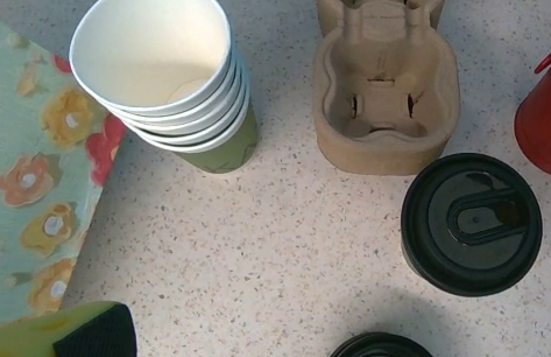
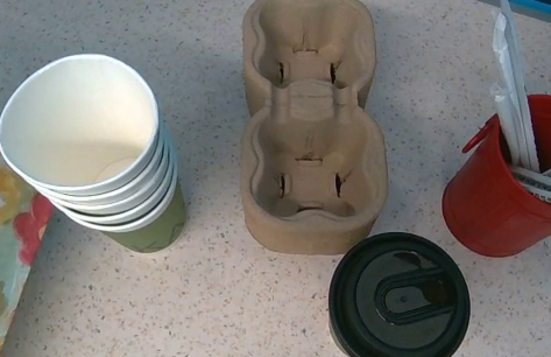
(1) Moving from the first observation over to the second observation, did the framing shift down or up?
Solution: Up.
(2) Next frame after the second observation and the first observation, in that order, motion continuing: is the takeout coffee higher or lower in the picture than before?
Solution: Higher.
